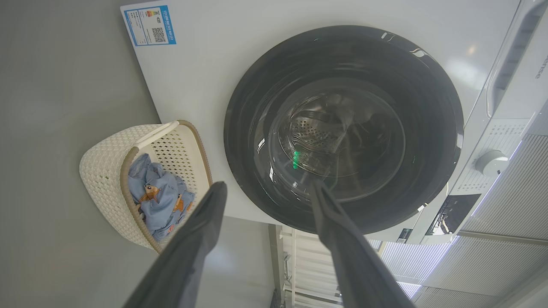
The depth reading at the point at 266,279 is 182 cm.
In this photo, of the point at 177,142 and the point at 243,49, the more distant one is the point at 177,142.
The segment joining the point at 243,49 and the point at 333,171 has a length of 36 cm.
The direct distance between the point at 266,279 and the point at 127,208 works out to 179 cm.
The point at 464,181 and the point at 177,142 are 66 cm apart.
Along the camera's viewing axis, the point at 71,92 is 35 cm out.
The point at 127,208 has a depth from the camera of 37 cm.
